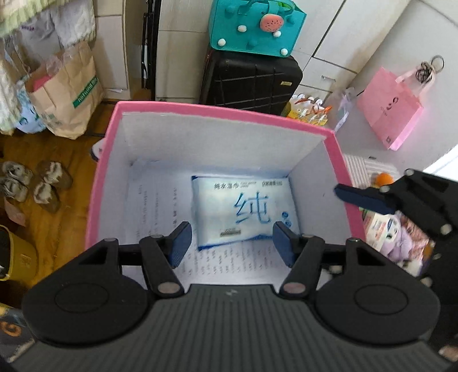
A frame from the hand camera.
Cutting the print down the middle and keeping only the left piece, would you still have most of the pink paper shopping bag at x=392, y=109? no
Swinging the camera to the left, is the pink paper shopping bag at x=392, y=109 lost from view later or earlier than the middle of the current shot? earlier
